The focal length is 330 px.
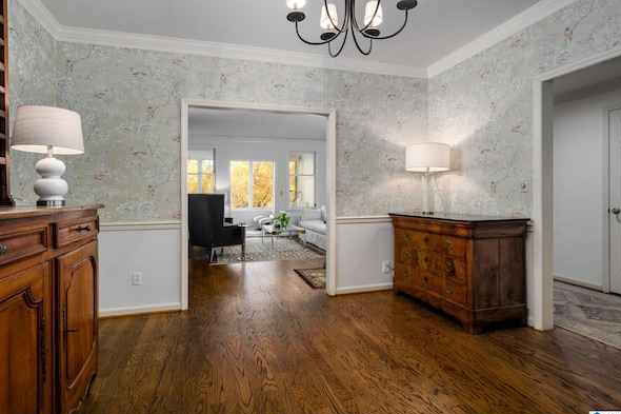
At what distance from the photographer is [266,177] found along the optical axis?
8.51m

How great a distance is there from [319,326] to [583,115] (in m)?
3.86

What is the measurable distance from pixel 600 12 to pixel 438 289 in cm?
222

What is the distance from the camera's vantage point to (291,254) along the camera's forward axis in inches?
227

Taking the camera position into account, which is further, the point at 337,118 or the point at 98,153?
the point at 337,118

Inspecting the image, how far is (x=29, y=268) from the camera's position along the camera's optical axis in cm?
106

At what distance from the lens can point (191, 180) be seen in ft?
25.9

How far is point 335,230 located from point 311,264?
161cm

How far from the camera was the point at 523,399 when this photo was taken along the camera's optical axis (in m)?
1.70

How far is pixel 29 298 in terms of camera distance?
41.8 inches

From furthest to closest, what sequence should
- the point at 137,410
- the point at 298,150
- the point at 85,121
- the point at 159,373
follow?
the point at 298,150, the point at 85,121, the point at 159,373, the point at 137,410

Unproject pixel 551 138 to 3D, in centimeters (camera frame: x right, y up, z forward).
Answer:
(184, 52, 258)

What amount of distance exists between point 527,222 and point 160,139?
3.17 m

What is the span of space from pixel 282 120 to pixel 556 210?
176 inches

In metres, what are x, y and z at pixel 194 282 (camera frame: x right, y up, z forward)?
(-1.40, -0.91, 3.97)

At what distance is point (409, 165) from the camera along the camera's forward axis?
3.37 metres

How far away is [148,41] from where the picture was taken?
292 cm

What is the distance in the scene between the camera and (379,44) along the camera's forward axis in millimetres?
3152

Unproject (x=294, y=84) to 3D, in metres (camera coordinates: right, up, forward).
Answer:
(-0.17, 1.23, 3.33)

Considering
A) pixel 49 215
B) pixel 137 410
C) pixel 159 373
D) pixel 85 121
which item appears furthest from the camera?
pixel 85 121

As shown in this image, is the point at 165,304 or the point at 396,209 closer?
the point at 165,304

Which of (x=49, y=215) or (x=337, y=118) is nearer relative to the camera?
(x=49, y=215)

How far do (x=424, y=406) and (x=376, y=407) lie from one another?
0.24 meters
